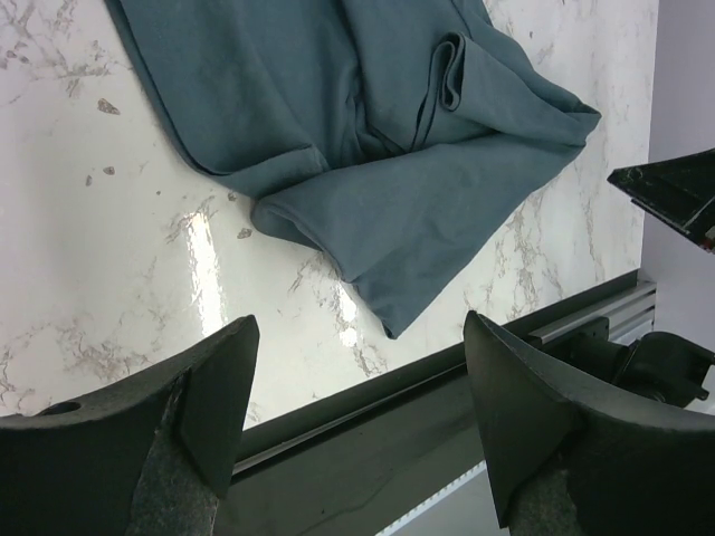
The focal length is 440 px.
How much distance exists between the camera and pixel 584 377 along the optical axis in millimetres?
89

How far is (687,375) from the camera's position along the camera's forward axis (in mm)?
467

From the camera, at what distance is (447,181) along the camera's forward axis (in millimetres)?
340

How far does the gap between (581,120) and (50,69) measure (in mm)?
452

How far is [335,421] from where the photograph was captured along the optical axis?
0.36m

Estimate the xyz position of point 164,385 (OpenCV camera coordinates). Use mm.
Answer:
(-40, 23, 86)

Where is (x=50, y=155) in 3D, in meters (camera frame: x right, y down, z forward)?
(-0.161, -0.059, 0.222)

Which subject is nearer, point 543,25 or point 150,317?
point 150,317

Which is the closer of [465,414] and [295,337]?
[295,337]

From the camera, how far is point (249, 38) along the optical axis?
0.27 metres

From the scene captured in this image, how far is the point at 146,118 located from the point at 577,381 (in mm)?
255

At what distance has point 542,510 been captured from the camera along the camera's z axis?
0.274ft

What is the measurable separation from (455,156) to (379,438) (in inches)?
9.86

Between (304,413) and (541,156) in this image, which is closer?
(304,413)

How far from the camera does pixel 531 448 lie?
0.09 meters

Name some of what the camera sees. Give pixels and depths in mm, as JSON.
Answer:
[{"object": "shirt", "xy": [370, 134], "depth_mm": 329}]

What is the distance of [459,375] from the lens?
18.00 inches

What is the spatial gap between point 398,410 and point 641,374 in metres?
0.29
